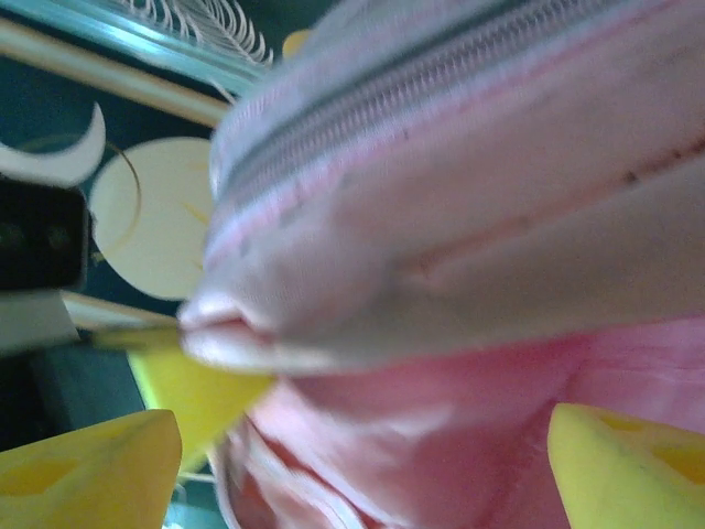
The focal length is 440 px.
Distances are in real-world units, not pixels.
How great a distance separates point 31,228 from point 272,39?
0.554 metres

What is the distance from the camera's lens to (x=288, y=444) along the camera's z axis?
149 mm

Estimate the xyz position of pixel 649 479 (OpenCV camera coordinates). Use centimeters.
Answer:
(4.3, 3.1, 6.3)

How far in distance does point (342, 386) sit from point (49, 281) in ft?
0.389

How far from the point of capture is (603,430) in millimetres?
76

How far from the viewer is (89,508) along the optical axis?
65 mm

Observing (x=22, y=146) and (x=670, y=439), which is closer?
(x=670, y=439)

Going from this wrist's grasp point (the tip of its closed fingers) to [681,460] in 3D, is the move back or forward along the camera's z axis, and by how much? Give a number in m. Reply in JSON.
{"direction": "back", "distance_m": 0.024}

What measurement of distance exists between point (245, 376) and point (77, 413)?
0.050m

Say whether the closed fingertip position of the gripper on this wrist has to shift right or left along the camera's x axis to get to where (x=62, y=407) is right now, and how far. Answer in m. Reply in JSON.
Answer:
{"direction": "left", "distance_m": 0.089}

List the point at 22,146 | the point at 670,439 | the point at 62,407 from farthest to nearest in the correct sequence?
1. the point at 22,146
2. the point at 62,407
3. the point at 670,439

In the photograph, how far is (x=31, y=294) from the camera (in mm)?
158

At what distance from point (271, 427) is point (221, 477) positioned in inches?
1.01

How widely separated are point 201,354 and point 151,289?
0.588m

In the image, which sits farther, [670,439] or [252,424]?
[252,424]

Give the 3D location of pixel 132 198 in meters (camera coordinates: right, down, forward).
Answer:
(-0.331, -0.106, 0.652)

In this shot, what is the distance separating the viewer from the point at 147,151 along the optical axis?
26.05 inches

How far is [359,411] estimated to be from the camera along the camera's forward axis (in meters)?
0.141

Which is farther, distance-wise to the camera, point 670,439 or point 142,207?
point 142,207

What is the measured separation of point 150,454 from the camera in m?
0.082

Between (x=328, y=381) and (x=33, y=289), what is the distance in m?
0.114

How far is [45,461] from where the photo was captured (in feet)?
0.234

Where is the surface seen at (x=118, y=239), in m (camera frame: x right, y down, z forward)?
(-0.348, -0.044, 0.643)

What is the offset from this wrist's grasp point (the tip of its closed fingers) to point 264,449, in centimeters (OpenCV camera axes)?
(-3.3, 2.9, 5.9)

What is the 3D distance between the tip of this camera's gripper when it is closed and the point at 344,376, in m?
0.049

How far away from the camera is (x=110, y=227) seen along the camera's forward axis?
64.1 centimetres

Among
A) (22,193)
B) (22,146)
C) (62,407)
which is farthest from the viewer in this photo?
(22,146)
